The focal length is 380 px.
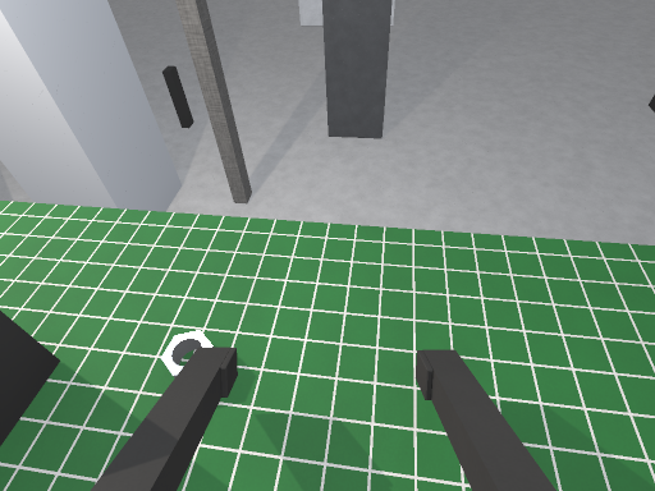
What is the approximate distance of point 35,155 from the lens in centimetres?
118.6

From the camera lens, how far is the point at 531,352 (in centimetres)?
16.9

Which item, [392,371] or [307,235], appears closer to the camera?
[392,371]

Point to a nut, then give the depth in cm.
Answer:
[182, 349], 17.2 cm

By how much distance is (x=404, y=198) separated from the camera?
5.264ft

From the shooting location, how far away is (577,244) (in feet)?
0.690

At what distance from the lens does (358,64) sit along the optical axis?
1.671 meters

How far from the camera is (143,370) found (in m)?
0.171

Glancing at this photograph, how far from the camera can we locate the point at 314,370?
0.550ft

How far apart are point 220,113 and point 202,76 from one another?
0.426 ft

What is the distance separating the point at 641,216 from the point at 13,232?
187.2 centimetres

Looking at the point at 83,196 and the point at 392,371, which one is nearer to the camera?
the point at 392,371

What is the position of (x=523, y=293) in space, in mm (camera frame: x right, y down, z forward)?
(97, 24, 190)

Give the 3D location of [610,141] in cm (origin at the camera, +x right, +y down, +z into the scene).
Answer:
(134.7, -49.6, 182.4)

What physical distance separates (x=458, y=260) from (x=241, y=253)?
0.393ft

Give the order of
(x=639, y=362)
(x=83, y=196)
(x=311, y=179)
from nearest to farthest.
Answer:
1. (x=639, y=362)
2. (x=83, y=196)
3. (x=311, y=179)

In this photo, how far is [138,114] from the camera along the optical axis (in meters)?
1.386

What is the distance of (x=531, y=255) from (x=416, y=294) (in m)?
0.070
